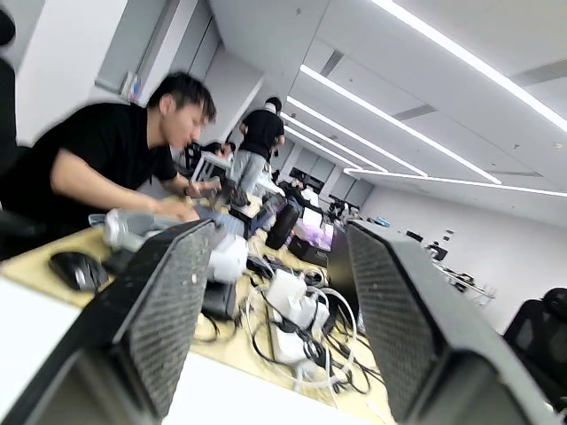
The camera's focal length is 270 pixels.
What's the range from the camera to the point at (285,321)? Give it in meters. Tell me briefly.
The distance from the camera to the point at (285,321) is 0.546 meters.
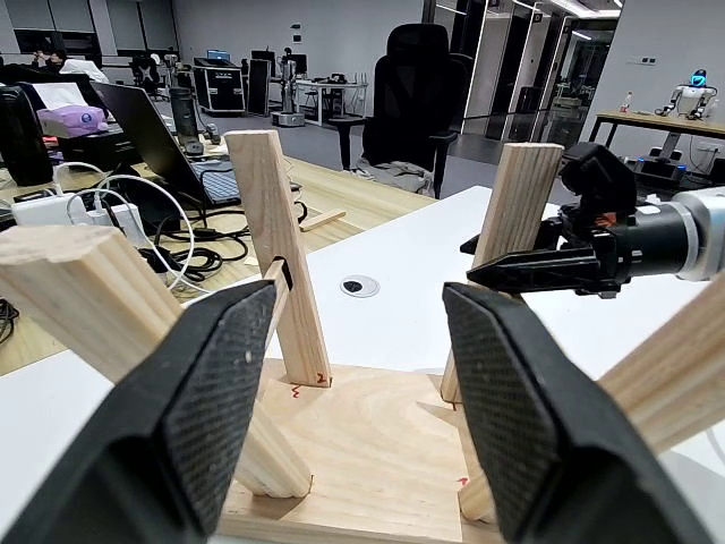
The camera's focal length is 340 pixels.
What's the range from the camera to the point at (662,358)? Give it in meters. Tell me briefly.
The distance from the camera to the point at (662,358) is 0.109 meters.
